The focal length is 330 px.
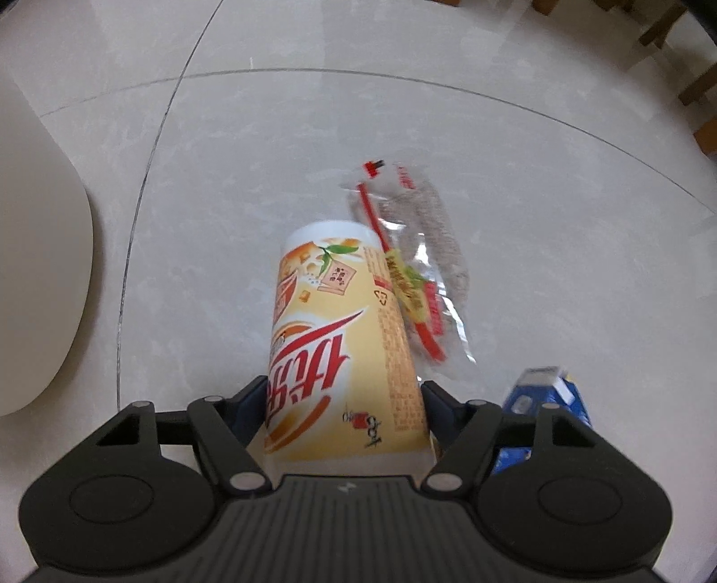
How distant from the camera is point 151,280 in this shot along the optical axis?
0.571ft

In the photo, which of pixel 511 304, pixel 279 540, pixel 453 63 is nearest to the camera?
pixel 279 540

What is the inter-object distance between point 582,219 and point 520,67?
20.2 centimetres

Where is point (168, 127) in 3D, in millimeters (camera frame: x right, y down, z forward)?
(-138, -135, 195)

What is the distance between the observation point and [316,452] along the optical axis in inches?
3.78

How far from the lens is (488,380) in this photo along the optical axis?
0.193 m

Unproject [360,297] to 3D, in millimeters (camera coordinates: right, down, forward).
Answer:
(2, -5, 124)

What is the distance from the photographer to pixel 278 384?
0.114 m

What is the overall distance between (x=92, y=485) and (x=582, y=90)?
543mm

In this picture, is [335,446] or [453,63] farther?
[453,63]

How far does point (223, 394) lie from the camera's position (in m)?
0.170

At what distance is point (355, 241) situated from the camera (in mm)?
140

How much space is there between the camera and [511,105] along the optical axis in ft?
0.825

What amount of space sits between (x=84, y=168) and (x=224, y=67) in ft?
0.465

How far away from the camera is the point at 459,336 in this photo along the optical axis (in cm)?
19.5

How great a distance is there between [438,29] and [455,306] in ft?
1.041

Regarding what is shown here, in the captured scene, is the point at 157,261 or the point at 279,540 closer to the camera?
the point at 279,540

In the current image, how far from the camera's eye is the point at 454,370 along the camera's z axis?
0.626 feet

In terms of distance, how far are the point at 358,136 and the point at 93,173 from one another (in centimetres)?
20.3

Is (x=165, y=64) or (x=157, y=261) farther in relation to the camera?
(x=165, y=64)

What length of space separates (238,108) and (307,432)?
0.227m

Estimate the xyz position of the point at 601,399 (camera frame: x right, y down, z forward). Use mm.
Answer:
(196, 72, 206)

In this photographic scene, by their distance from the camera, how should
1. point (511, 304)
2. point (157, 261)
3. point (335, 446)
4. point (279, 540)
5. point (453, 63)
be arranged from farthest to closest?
point (453, 63) → point (511, 304) → point (157, 261) → point (335, 446) → point (279, 540)
